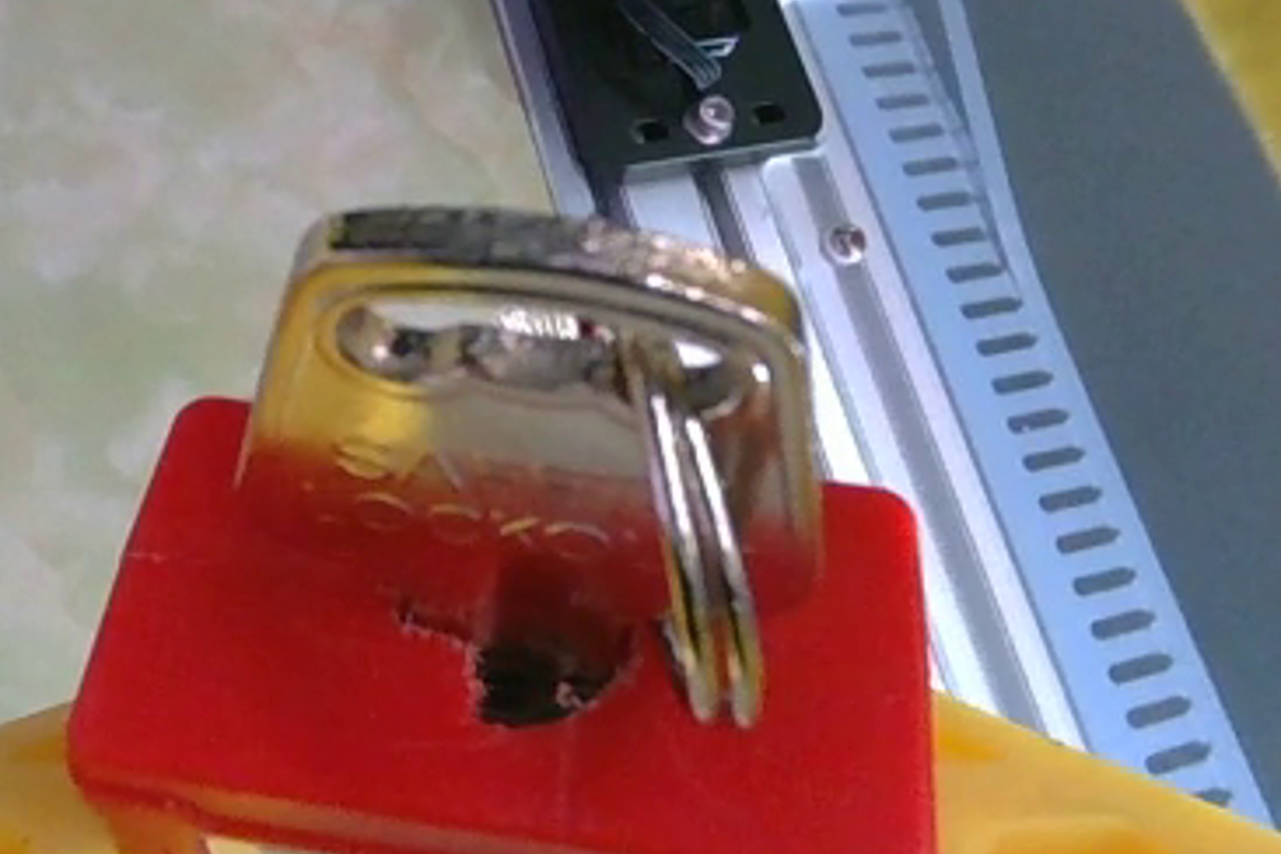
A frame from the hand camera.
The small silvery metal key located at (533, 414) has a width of 0.027 metres.
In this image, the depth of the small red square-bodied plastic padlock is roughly 0.060 metres.
